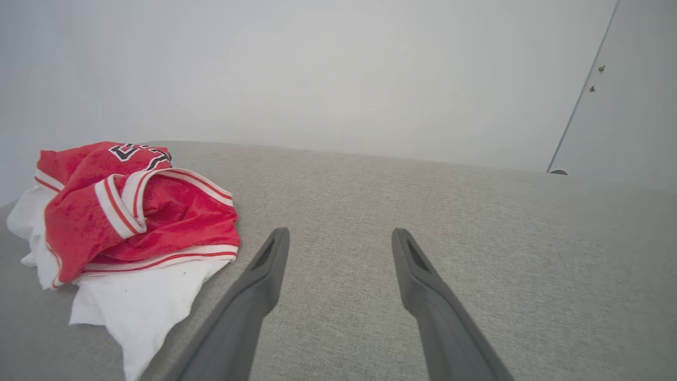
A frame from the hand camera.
What's the front-to-back distance from the garment located at [132, 217] to the point at [364, 146], relative to the camera (mm)?
around 413 mm

Of the two, the point at [626, 102] and the point at [73, 181], which is closest to the camera?
the point at [73, 181]

Which is closer to the camera if you compare the point at [185, 108] and the point at [292, 102]?
the point at [292, 102]

